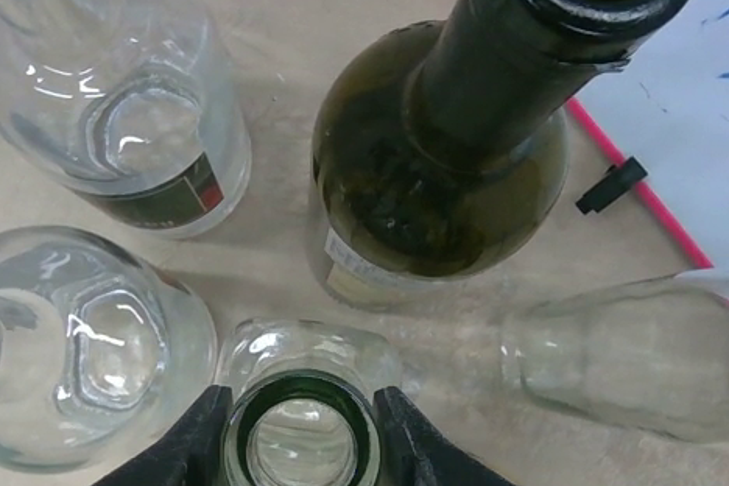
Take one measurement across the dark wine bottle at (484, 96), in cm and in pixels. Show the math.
Real span ≈ 5.6 cm
Edge pixels: (389, 34), (566, 150)
Span in pixels = sqrt((566 - 389)^2 + (150 - 34)^2) = 212 px
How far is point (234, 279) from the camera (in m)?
0.38
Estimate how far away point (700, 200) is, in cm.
34.2
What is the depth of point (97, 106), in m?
0.23
